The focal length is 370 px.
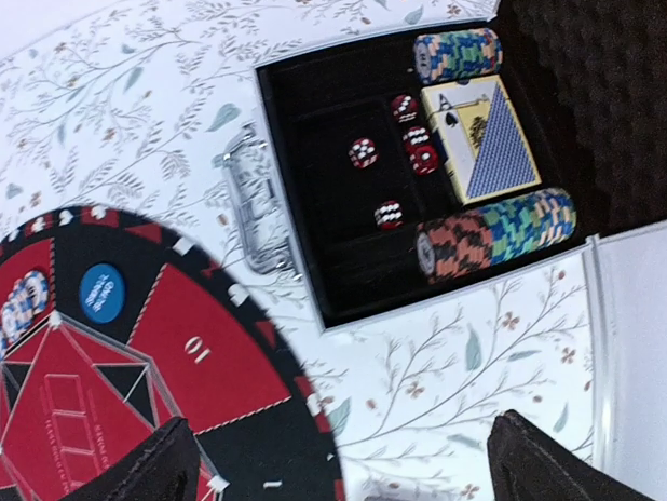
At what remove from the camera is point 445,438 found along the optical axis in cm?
24.0

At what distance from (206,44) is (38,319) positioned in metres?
0.301

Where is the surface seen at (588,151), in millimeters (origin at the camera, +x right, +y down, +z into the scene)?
(180, -70, 210)

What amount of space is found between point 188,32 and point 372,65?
0.613 ft

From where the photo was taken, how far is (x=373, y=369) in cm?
24.9

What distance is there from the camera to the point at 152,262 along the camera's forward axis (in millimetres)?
265

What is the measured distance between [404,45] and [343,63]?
5.2cm

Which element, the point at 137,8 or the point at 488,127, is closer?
the point at 488,127

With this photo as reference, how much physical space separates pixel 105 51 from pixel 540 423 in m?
0.539

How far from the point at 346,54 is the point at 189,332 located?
24.2 centimetres

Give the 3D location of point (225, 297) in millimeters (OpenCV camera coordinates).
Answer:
(-79, 34, 258)

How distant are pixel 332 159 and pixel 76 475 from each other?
373mm

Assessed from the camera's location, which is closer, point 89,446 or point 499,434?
point 499,434

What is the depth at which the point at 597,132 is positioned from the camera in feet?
0.630

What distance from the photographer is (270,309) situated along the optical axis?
25.8 centimetres

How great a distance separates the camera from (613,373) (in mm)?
236

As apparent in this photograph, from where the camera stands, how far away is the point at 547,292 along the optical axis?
0.817 ft

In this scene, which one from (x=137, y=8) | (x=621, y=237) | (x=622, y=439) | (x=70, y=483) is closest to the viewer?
(x=621, y=237)

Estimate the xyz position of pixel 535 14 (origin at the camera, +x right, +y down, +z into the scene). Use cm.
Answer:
(14.5, -17.0, 19.9)

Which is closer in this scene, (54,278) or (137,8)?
(54,278)

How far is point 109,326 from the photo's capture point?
10.27 inches

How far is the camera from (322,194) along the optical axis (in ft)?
0.854

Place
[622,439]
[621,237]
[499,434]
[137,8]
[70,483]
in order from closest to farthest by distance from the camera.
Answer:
[499,434] → [621,237] → [622,439] → [70,483] → [137,8]
